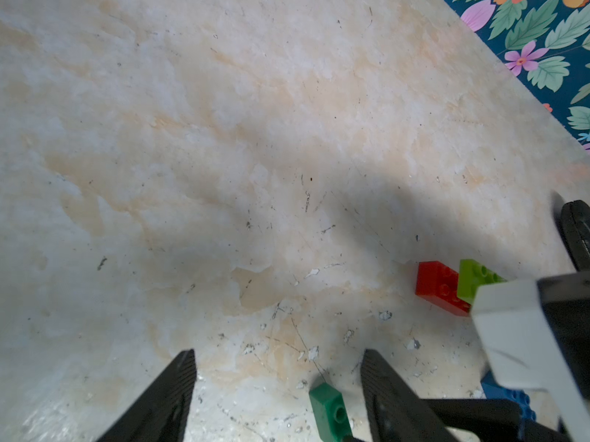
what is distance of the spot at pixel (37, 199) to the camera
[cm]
Approximately 13.0 centimetres
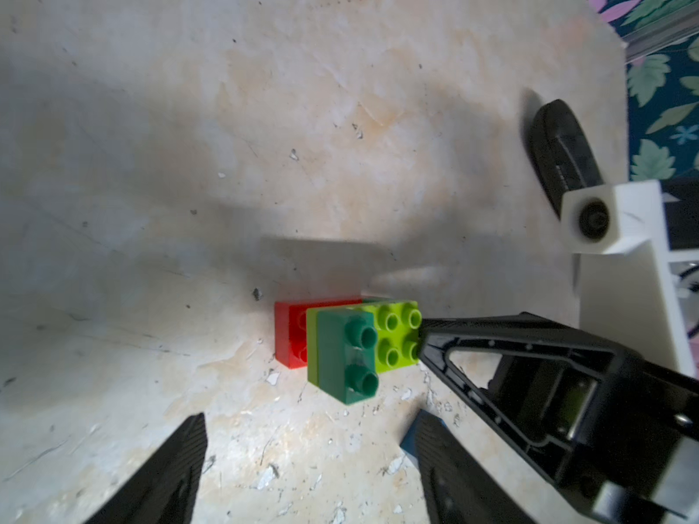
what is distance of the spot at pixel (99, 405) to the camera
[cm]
Approximately 11.5 centimetres
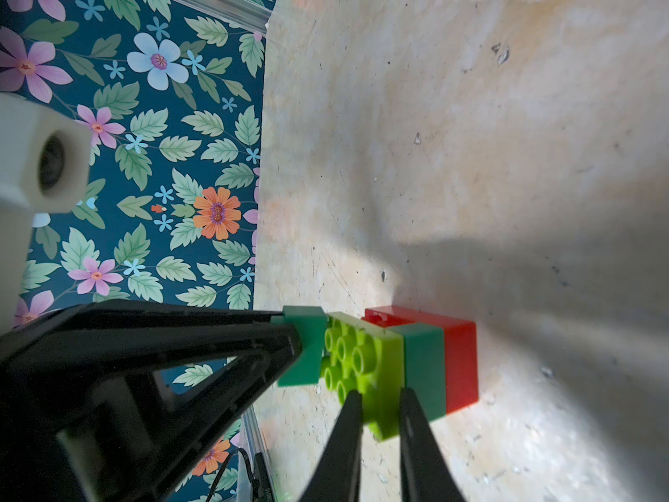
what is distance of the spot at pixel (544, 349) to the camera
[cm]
Approximately 8.1 centimetres
